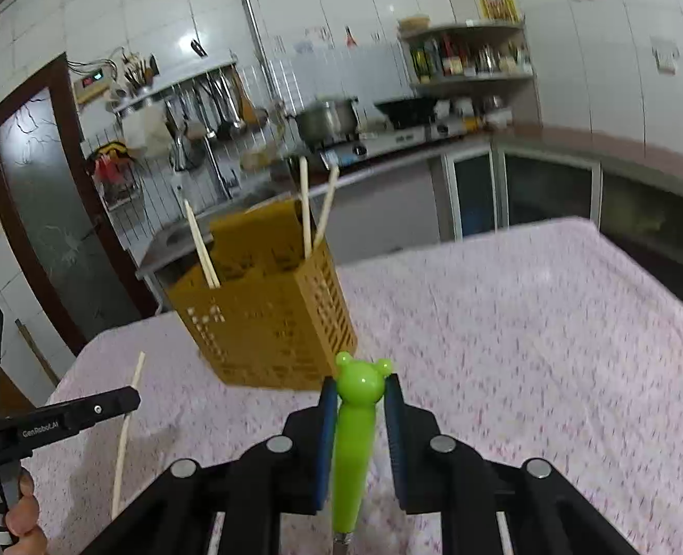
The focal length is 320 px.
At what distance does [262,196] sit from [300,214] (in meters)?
0.92

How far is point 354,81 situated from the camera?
148.6cm

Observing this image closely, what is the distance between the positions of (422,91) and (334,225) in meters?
1.15

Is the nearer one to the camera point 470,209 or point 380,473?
point 380,473

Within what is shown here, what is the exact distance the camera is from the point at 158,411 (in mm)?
320

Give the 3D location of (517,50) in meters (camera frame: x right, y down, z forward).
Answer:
(0.945, -1.298, 1.233)

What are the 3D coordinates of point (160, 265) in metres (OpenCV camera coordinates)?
(-0.563, -0.047, 0.875)

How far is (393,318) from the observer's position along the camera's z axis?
358mm

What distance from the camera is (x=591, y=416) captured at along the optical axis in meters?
0.17

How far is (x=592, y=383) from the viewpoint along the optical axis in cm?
19.8

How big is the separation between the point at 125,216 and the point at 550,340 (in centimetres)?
162.0

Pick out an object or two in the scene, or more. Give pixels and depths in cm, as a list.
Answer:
- fork [352,452]: 10.5 cm

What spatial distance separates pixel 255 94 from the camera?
129.4 centimetres

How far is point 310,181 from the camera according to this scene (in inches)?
43.67

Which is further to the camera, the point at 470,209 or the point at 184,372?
the point at 470,209

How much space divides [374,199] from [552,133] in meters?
0.97

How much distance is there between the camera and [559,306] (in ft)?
0.94

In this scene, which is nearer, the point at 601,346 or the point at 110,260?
the point at 601,346
